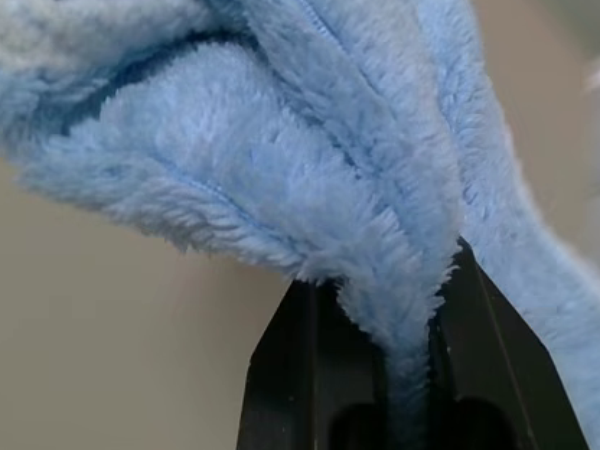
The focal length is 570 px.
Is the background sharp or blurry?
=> It's blurry.
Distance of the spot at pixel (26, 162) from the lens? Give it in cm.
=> ~6.3 cm
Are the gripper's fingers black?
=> Yes, they are.
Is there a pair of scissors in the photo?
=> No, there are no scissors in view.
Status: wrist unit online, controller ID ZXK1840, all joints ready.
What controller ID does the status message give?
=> ZXK1840
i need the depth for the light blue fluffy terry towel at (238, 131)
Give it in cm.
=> ~6.6 cm
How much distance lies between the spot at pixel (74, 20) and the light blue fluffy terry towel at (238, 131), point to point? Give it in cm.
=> ~2.2 cm
